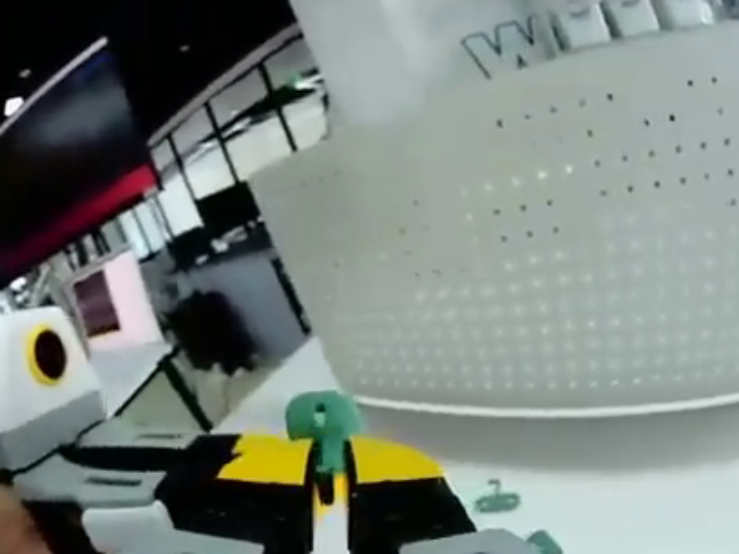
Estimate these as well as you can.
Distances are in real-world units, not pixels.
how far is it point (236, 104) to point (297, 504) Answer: Straight line: 469.4 cm.
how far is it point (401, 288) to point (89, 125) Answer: Straight line: 64.8 cm.
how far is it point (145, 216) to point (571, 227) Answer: Straight line: 574.0 cm.
